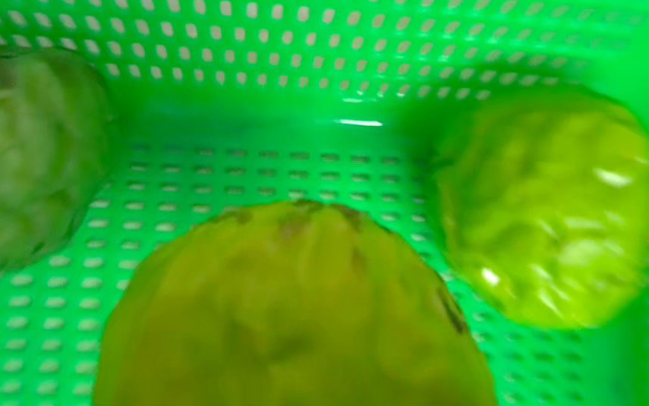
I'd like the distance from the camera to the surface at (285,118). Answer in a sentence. The camera is separated from the surface at (285,118) by 0.188 m.
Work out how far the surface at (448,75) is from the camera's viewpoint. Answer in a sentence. Along the camera's viewing axis, the surface at (448,75) is 0.164 m out.
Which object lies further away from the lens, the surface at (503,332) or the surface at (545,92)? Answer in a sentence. Between the surface at (503,332) and the surface at (545,92), the object deeper in the scene is the surface at (503,332).
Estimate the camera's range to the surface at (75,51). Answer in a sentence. The surface at (75,51) appears at a camera distance of 0.143 m.
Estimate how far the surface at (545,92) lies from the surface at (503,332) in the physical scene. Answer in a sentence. The surface at (503,332) and the surface at (545,92) sit about 0.088 m from each other.
